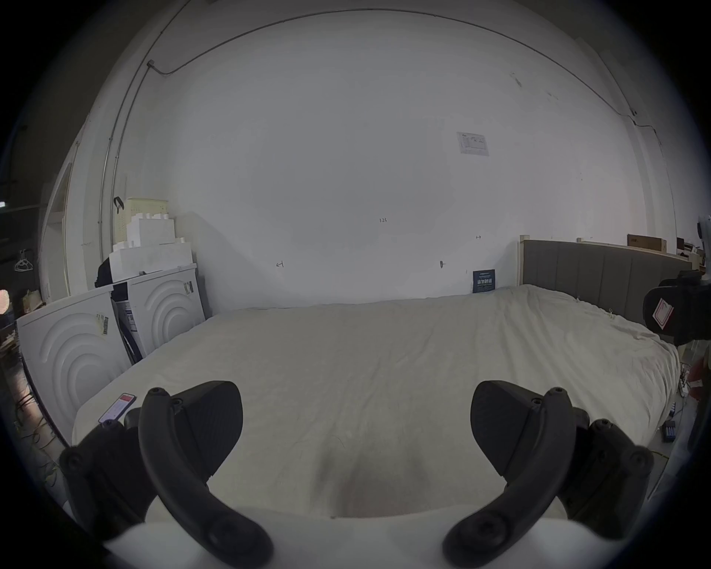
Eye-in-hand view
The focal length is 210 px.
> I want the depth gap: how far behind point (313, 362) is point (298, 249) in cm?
The depth of point (298, 249) exceeds that of point (313, 362) by 63.0 cm.
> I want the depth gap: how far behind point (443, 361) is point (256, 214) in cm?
The depth of point (256, 214) exceeds that of point (443, 361) by 67.1 cm.
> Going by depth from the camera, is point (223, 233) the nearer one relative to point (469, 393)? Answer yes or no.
no
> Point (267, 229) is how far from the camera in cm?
In this image, the depth of point (267, 229) is roughly 120.6 cm.
